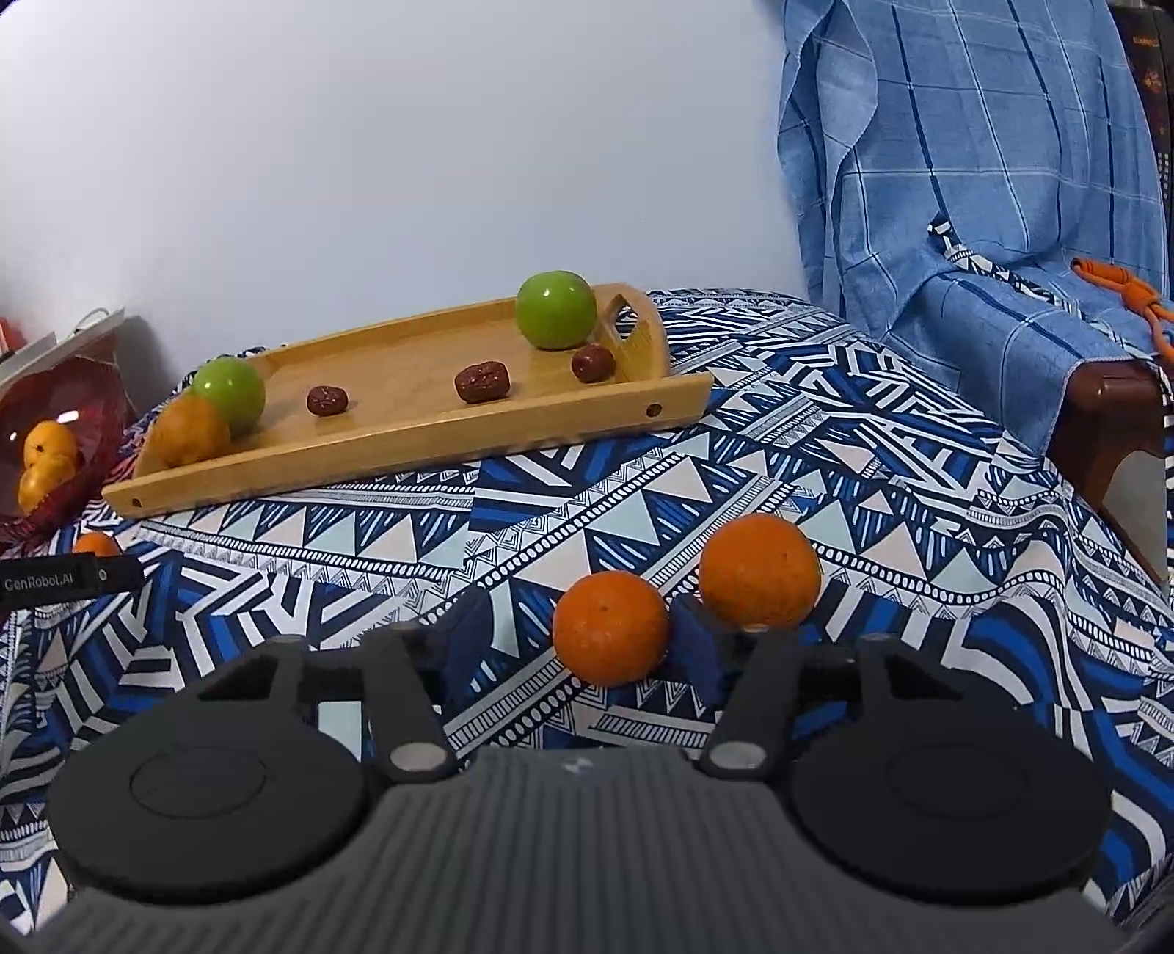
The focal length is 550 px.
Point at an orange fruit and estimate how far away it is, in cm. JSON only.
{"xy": [609, 630], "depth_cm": 14.5}
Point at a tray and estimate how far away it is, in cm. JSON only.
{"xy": [430, 432], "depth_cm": 25.9}
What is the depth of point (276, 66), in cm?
45.7
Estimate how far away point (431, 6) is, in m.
0.449
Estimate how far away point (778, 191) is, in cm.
59.5
